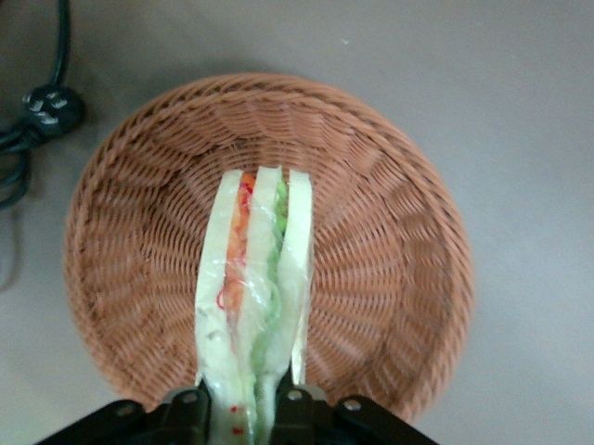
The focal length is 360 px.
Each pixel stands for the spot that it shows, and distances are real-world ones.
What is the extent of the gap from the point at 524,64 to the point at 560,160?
0.07m

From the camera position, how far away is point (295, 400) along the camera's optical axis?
11.1 centimetres

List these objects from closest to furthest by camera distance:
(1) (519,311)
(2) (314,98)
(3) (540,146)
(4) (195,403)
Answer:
(4) (195,403)
(2) (314,98)
(3) (540,146)
(1) (519,311)

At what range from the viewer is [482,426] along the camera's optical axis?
309 mm

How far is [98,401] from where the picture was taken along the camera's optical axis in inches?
14.13

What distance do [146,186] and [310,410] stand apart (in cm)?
22.2

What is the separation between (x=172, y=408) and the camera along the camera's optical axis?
106 mm

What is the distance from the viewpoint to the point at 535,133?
0.25 metres

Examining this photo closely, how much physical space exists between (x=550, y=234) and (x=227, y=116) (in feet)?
0.82

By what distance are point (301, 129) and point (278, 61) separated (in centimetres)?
6.0

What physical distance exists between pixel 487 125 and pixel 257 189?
191 mm

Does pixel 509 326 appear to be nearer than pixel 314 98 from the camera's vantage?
No

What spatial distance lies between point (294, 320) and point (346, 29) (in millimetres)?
216

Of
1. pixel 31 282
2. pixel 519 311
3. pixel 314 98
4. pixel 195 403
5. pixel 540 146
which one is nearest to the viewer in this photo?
pixel 195 403

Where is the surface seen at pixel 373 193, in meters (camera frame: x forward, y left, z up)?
(0.268, -0.055, 0.025)

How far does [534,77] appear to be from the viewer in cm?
24.5

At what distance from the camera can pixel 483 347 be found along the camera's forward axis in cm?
29.3

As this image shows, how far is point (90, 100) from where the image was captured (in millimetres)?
290

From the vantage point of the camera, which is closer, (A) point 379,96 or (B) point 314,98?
(B) point 314,98

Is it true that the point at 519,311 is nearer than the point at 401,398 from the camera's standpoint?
No

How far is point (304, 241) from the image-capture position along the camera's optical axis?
14.5 cm

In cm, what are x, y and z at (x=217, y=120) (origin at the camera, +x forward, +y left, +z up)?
(24.5, 5.6, 7.3)

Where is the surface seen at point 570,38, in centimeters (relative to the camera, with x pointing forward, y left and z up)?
(23.8, -17.9, 12.5)
